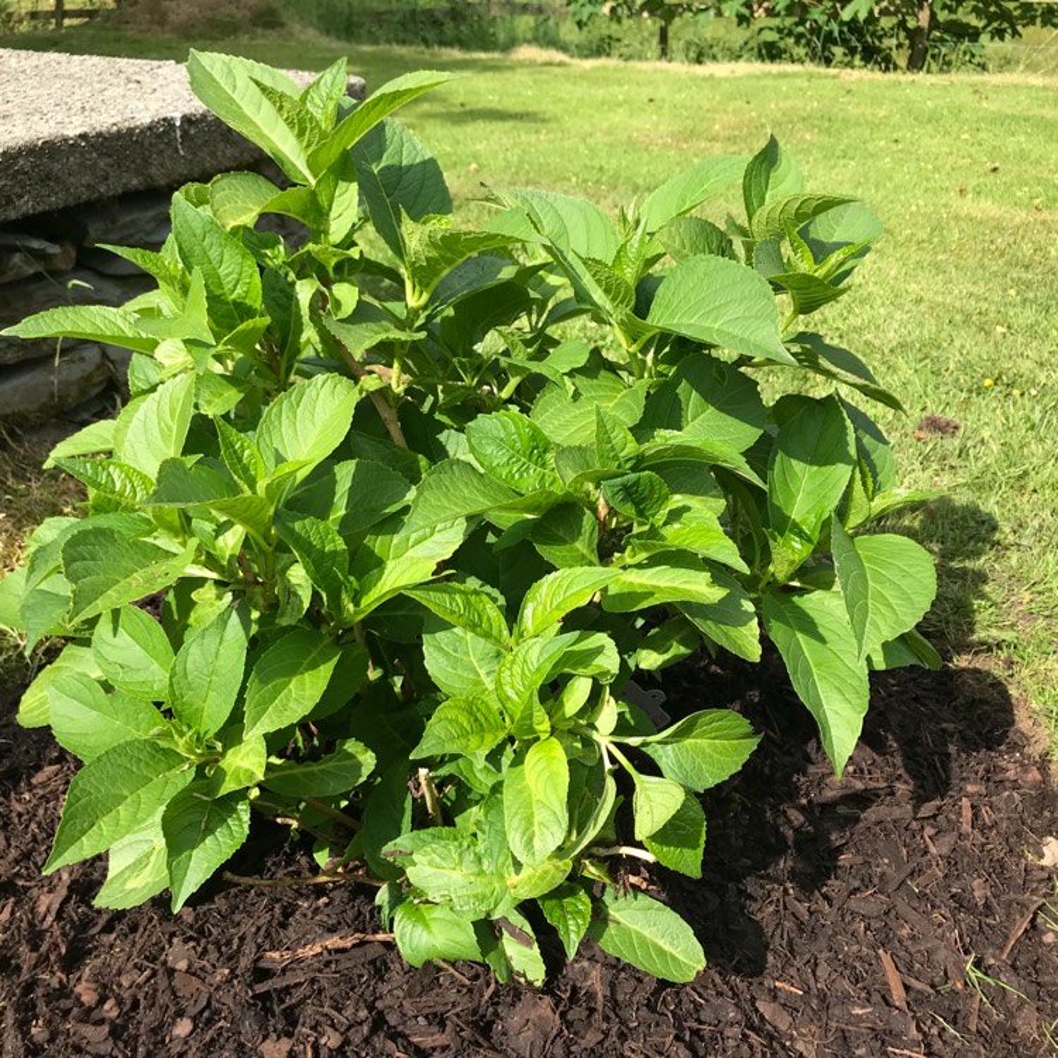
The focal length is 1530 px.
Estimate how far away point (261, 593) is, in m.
1.002
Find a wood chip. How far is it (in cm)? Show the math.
Location: (319, 948)
Edge pixels: (257, 962), (390, 933)
Size in pixels = √((390 − 257)² + (962 − 933)²) = 136 px
True size ≈ 10.2 cm
Distance = focal length × true size ÷ size in pixels = 1530 × 10.2 ÷ 136 = 114.7 cm
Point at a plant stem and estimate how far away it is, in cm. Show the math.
Location: (301, 880)
Edge pixels: (225, 880), (384, 882)
Size in pixels = √((384 − 225)² + (882 − 880)²) = 159 px
True size ≈ 12.0 cm
Distance = focal length × true size ÷ size in pixels = 1530 × 12.0 ÷ 159 = 115.5 cm
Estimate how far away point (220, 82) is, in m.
1.021
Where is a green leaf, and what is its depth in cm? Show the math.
Location: (821, 665)
Edge pixels: (797, 596), (851, 754)
Size in pixels = √((851 − 797)² + (754 − 596)²) = 167 px
True size ≈ 11.3 cm
Distance = focal length × true size ÷ size in pixels = 1530 × 11.3 ÷ 167 = 103.5 cm
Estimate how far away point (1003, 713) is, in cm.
144.3
